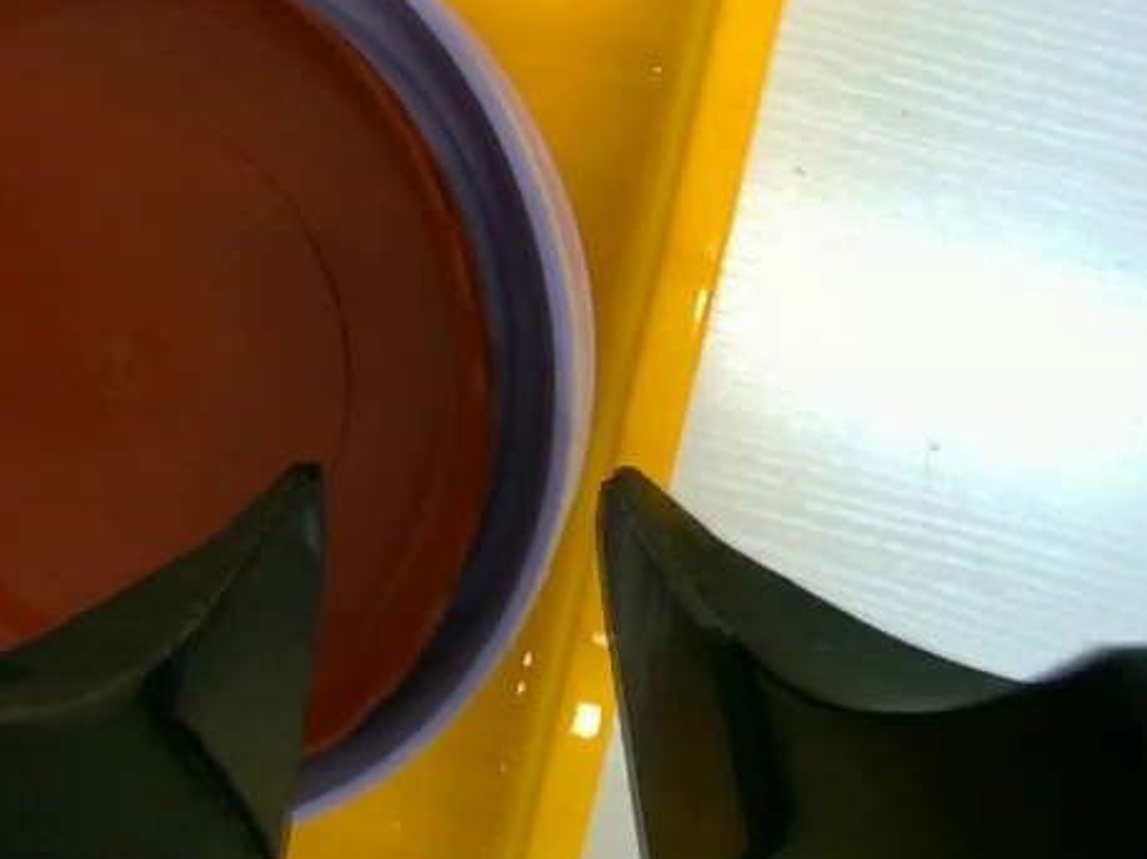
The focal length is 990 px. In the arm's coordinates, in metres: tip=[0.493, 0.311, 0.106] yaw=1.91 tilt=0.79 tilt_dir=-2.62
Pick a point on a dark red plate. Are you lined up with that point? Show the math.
Dark red plate: pixel (86, 254)
Spot straight below the gripper: (481, 459)
Error right in the image ≈ -0.086 m
Error up in the image ≈ 0.035 m
Image right, in the arm's axes = (cos(yaw), sin(yaw)) = (cos(1.91), sin(1.91)) = (-0.333, 0.943)
Image up, in the arm's axes = (-sin(yaw), cos(yaw)) = (-0.943, -0.333)
Move = error right × image right + error up × image up = -0.086 × (-0.333, 0.943) + 0.035 × (-0.943, -0.333) = (-0.004, -0.093) m
Target = tip + move = (0.493, 0.311) + (-0.004, -0.093) = (0.489, 0.218) m
Length of the move = √((-0.004)² + (-0.093)²) = 0.093 m
Lined up (within 0.02 m)? 0.093 ≥ 0.02, so no
